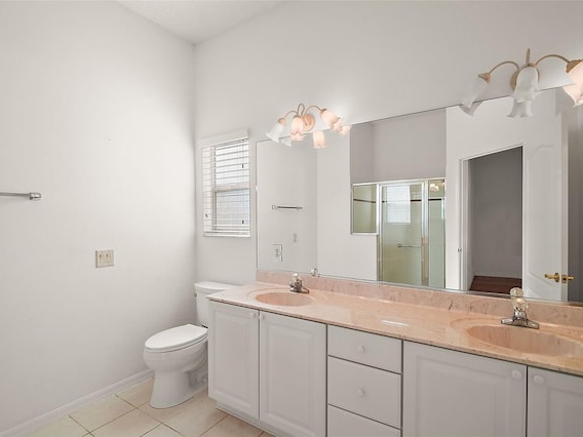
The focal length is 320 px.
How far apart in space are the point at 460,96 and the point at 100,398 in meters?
3.01

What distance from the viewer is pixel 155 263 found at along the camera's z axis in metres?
2.61

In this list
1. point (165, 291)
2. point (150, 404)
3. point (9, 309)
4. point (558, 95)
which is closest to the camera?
point (558, 95)

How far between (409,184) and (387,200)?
0.16 m

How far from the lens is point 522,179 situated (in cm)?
154

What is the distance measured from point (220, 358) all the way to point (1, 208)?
1542 mm

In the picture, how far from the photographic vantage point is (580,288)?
56.0 inches

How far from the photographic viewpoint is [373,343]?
56.0 inches

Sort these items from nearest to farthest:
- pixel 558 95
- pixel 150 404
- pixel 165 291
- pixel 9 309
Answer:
pixel 558 95 < pixel 9 309 < pixel 150 404 < pixel 165 291

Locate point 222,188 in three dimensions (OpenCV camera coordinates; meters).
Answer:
(-0.61, -0.27, 2.79)

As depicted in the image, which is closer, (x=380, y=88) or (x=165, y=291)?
(x=380, y=88)

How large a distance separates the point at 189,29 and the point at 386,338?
9.06 feet

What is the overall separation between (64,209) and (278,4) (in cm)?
208

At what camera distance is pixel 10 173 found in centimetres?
186

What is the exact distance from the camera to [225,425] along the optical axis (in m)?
1.96

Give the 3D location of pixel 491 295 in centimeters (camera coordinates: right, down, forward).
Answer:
(101, 39, 160)

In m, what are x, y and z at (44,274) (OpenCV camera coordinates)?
(-1.55, 0.35, 1.99)

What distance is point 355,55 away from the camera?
202 centimetres

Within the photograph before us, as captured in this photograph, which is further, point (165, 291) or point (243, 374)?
point (165, 291)

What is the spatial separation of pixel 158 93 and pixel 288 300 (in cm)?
198

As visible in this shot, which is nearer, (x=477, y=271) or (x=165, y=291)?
(x=477, y=271)

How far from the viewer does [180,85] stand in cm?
279

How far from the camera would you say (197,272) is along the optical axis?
2928mm
